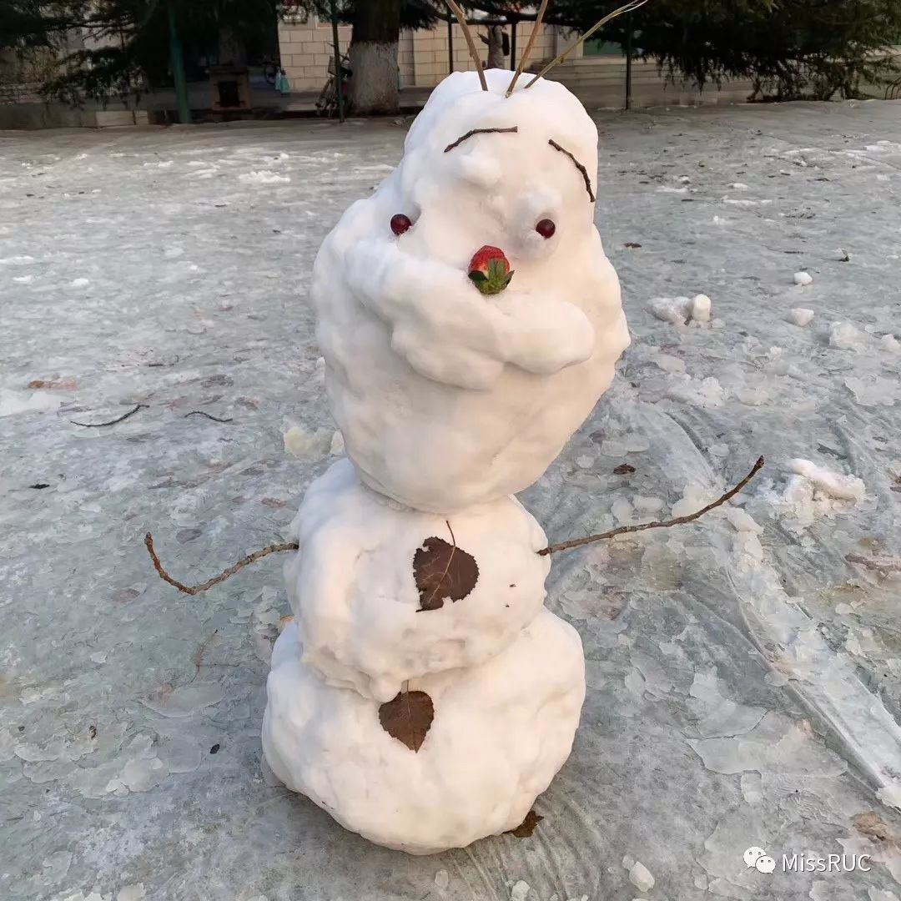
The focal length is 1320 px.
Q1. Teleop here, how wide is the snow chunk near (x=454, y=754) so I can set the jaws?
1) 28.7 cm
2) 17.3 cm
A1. 1

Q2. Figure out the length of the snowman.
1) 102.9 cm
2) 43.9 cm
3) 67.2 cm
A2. 3

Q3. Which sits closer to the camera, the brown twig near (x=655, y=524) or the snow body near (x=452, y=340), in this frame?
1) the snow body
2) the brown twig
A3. 1

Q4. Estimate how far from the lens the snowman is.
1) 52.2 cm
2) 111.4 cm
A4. 2

